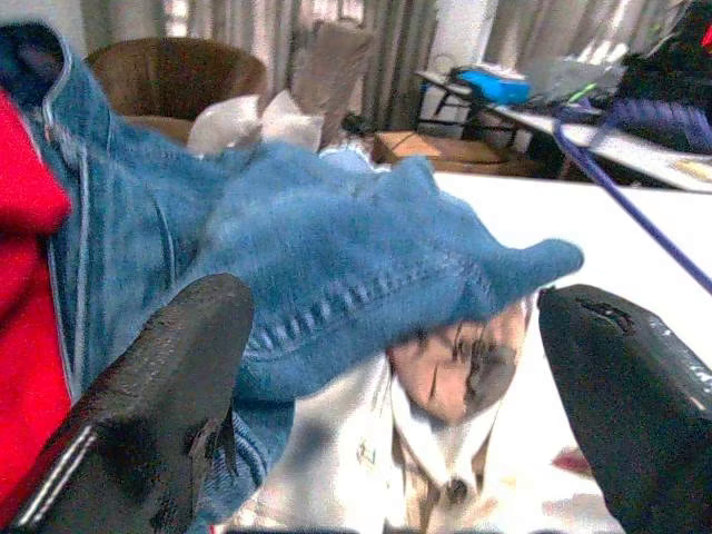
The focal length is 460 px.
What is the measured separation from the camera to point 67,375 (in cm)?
15.0

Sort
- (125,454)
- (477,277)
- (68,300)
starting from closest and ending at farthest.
1. (125,454)
2. (68,300)
3. (477,277)

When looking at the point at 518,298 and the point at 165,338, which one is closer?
the point at 165,338

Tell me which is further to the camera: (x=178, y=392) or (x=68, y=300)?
(x=68, y=300)

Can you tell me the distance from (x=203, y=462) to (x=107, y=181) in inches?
5.87

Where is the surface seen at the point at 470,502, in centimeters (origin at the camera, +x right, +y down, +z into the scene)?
(4.8, 10.1, 19.5)

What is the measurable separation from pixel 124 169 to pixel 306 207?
3.32 inches

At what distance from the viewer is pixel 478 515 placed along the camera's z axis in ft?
0.609

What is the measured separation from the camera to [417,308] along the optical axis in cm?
20.4

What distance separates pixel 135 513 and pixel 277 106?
53.03 inches

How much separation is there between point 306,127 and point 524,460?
111.0cm

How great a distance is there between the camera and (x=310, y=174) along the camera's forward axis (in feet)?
0.834

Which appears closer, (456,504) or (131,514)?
(131,514)

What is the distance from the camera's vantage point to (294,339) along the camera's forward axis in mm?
162

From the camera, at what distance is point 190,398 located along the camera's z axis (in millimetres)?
70

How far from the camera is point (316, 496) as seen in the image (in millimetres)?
173

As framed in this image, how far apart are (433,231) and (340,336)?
0.103 metres

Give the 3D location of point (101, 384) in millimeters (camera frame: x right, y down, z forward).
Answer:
(-35, 16, 62)

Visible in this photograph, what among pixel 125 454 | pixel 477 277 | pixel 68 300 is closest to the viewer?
pixel 125 454

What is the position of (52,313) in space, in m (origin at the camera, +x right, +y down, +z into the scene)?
(-0.107, 0.016, 0.158)

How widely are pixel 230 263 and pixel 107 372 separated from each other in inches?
3.66

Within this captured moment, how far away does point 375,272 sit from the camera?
0.195m

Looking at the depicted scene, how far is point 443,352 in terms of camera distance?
24.3cm
